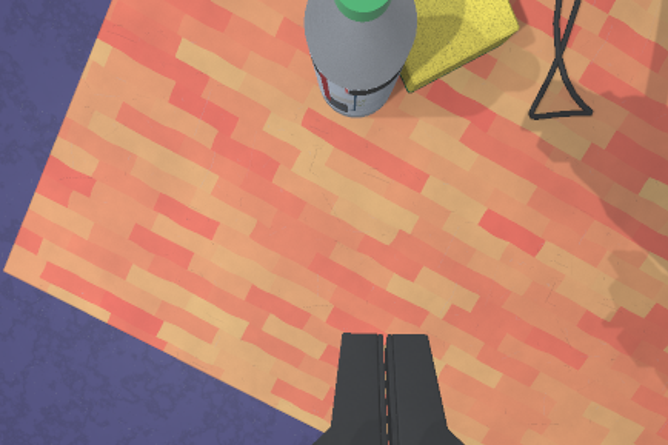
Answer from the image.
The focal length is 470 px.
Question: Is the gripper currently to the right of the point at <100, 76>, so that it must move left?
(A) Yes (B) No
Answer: A

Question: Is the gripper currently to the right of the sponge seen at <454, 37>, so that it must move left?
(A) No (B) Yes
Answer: A

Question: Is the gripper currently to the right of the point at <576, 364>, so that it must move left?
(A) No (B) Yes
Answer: A

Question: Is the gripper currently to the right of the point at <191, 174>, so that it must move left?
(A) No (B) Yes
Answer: B

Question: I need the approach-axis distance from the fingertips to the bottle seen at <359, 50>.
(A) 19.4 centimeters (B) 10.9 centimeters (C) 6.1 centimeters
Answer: A

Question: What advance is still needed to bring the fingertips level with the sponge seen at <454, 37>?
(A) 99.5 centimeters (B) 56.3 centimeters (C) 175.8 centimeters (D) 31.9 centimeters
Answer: D

